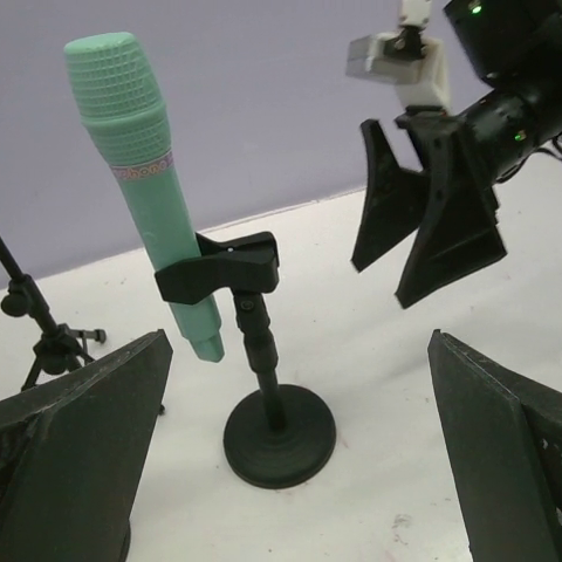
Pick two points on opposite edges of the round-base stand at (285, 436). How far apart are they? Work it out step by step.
True size ~ 10.8 cm
Opposite edges: (224, 451), (335, 424)
Size in pixels = sqrt((335 - 224)**2 + (451 - 424)**2) = 114 px
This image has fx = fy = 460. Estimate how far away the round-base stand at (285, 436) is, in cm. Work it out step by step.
Distance from the camera = focal length * true size / size in pixels = 460 * 10.8 / 114 = 43.6 cm
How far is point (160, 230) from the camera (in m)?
0.29
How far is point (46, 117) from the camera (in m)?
0.58
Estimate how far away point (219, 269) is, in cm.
30.6
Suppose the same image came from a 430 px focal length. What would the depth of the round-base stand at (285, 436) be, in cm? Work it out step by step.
Distance from the camera = focal length * true size / size in pixels = 430 * 10.8 / 114 = 40.7 cm
